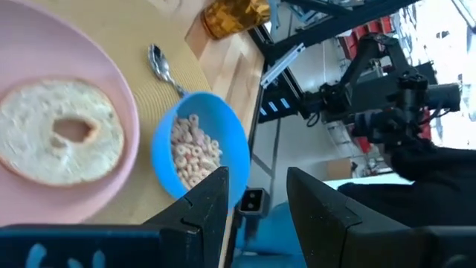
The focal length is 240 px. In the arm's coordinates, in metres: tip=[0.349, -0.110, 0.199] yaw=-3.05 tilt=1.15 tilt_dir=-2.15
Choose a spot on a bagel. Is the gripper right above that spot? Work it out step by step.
Bagel: at (58, 160)
Going straight down, the gripper lands at: (78, 213)
Gap right in the picture ≈ -0.027 m
Gap up in the picture ≈ 0.041 m
Picture right, in the arm's axes = (cos(yaw), sin(yaw)) = (cos(-3.05), sin(-3.05)) = (-0.996, -0.091)
Picture up, in the arm's axes = (-sin(yaw), cos(yaw)) = (0.091, -0.996)
Move = gap right × picture right + gap up × picture up = -0.027 × (-0.996, -0.091) + 0.041 × (0.091, -0.996) = (0.031, -0.038) m
Target = tip + move = (0.349, -0.110) + (0.031, -0.038) = (0.380, -0.148) m
Length of the move = √(0.031² + (-0.038)²) = 0.049 m
Lined up (within 0.02 m)? 0.049 ≥ 0.02, so no
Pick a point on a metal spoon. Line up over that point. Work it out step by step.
Metal spoon: at (158, 60)
Going straight down, the gripper lands at: (78, 213)
Gap right in the picture ≈ 0.051 m
Gap up in the picture ≈ 0.216 m
Picture right, in the arm's axes = (cos(yaw), sin(yaw)) = (cos(-3.05), sin(-3.05)) = (-0.996, -0.091)
Picture up, in the arm's axes = (-sin(yaw), cos(yaw)) = (0.091, -0.996)
Move = gap right × picture right + gap up × picture up = 0.051 × (-0.996, -0.091) + 0.216 × (0.091, -0.996) = (-0.031, -0.220) m
Target = tip + move = (0.349, -0.110) + (-0.031, -0.220) = (0.318, -0.330) m
Length of the move = √((-0.031)² + (-0.220)²) = 0.222 m
Lined up before the move (within 0.02 m)? 0.222 ≥ 0.02, so no
